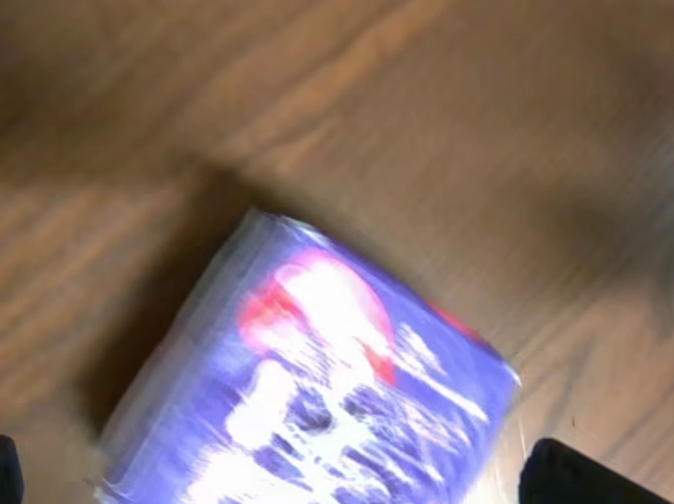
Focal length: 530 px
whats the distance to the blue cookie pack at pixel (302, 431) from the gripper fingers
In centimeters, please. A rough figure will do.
9 centimeters

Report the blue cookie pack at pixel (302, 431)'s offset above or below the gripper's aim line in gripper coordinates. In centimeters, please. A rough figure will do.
down by 6 centimeters

